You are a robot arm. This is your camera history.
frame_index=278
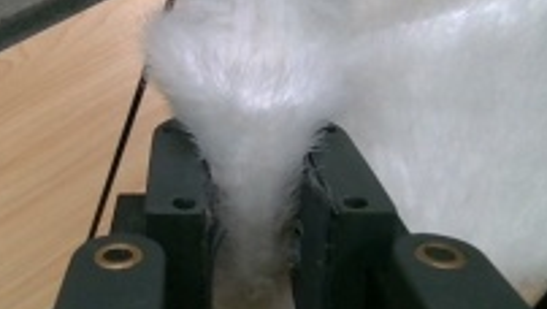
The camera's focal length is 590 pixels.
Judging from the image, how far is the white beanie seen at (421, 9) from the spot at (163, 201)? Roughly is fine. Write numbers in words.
Six centimetres

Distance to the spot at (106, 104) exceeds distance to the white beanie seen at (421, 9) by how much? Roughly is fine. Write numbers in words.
Twenty-seven centimetres

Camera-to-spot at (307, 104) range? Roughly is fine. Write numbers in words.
Nine centimetres

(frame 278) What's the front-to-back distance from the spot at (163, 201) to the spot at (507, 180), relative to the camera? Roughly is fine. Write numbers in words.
Seven centimetres

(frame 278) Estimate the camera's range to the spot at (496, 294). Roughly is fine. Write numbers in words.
Seven centimetres

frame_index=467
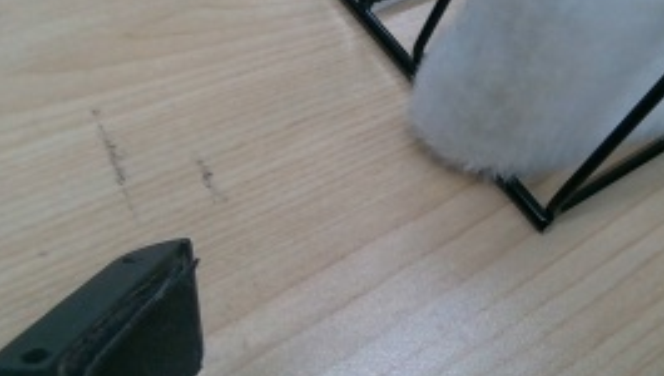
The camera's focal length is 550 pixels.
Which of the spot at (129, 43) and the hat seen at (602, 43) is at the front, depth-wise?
The hat seen at (602, 43)

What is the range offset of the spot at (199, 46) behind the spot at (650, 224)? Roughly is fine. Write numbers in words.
Four centimetres

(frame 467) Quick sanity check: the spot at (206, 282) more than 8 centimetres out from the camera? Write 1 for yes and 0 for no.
1

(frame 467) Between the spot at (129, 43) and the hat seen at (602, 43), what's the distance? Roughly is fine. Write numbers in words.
Fourteen centimetres

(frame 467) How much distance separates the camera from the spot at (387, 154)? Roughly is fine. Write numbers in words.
Sixteen centimetres

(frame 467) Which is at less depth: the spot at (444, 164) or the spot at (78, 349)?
The spot at (78, 349)

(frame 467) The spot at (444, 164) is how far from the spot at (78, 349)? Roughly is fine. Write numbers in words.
Eleven centimetres

